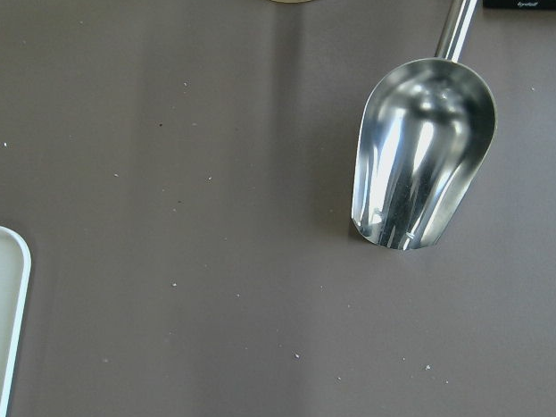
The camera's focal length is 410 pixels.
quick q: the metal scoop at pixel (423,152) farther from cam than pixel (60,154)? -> no
